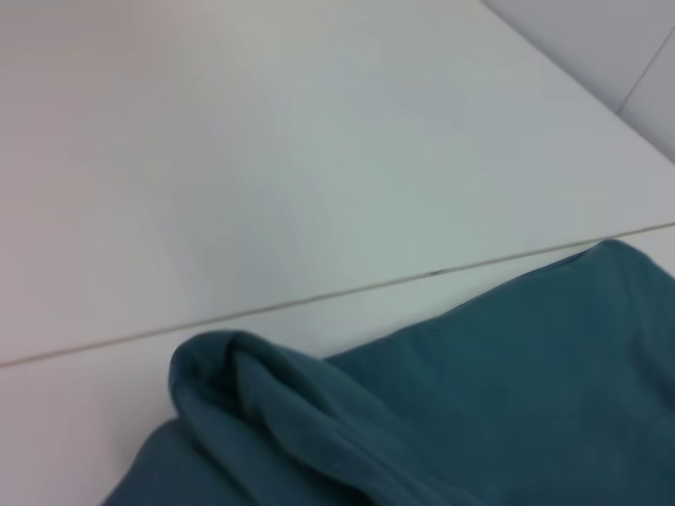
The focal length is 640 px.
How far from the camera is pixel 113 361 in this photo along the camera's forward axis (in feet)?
1.150

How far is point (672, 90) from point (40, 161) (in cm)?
71.8

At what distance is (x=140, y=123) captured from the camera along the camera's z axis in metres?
0.507

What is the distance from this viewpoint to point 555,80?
2.821 feet

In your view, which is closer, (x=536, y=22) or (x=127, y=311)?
(x=127, y=311)

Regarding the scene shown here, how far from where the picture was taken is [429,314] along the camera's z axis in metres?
0.457

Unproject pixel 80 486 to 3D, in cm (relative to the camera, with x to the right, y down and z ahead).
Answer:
(-11.5, 10.6, 30.0)

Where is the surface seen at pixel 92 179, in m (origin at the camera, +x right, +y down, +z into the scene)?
(-0.164, -0.053, 0.445)

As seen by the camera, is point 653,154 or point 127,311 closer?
point 127,311

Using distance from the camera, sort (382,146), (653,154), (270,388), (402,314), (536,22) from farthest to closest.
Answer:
(536,22) > (653,154) > (382,146) > (402,314) > (270,388)

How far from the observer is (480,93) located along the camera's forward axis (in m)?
0.755

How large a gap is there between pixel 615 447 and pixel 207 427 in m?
0.264

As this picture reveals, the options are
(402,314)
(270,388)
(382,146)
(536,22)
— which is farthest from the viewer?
(536,22)

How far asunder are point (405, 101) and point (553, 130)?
190 mm

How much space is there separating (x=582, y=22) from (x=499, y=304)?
555 mm

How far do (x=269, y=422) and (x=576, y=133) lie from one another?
1.885 ft

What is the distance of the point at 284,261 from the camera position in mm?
447

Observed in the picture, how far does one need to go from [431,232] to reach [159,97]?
25.3cm

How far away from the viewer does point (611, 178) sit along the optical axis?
70.4 cm

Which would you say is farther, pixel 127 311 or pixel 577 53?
pixel 577 53

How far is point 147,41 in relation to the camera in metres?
0.597

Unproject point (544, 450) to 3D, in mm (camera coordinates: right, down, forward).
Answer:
(132, 120, 400)

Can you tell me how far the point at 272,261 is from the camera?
444mm
